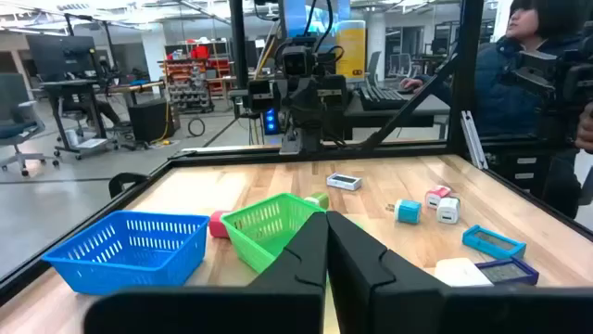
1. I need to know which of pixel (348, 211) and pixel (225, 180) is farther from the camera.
Pixel (225, 180).
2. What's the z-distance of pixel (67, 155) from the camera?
About 405.7 cm.
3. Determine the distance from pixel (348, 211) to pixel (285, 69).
About 29.3 cm.
